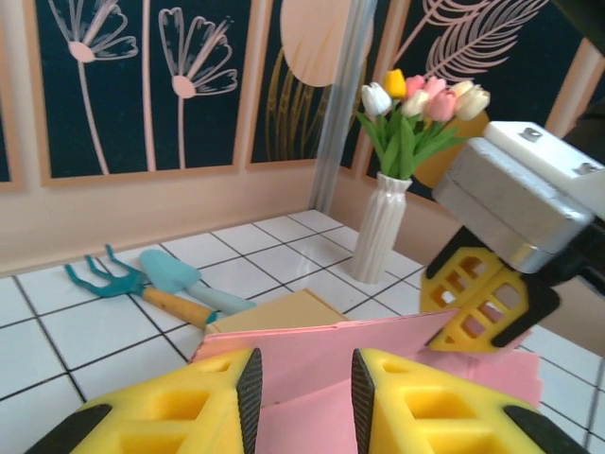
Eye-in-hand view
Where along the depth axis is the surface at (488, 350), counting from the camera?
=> 7.0 inches.
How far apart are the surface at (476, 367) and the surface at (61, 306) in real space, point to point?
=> 17.7 inches.
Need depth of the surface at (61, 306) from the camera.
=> 17.4 inches.
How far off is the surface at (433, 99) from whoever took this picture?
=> 19.5 inches.
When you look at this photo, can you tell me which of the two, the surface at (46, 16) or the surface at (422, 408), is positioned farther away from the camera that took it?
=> The surface at (46, 16).
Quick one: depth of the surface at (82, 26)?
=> 18.1 inches.
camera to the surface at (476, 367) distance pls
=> 9.2 inches.
